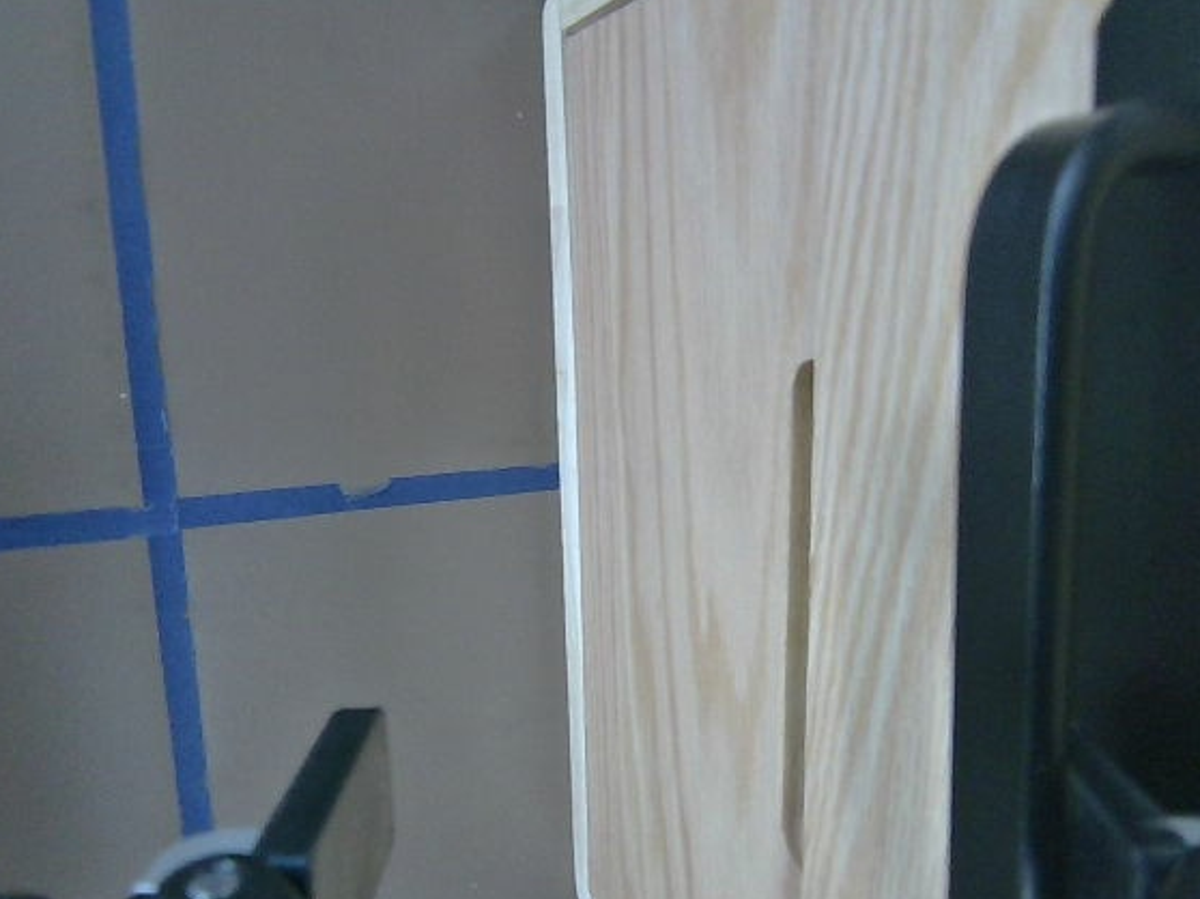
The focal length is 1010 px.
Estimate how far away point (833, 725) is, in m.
0.22
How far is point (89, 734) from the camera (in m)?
0.31
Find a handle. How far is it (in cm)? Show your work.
Location: (1050, 192)
Edges: (951, 872), (1123, 103)
Size in the image = √((1123 − 951)² + (872 − 103)²) = 788 px
Actual size ≈ 10.1 cm
Depth = focal length × actual size ÷ size in the image = 1010 × 10.1 ÷ 788 = 12.9 cm
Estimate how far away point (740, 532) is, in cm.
24.7
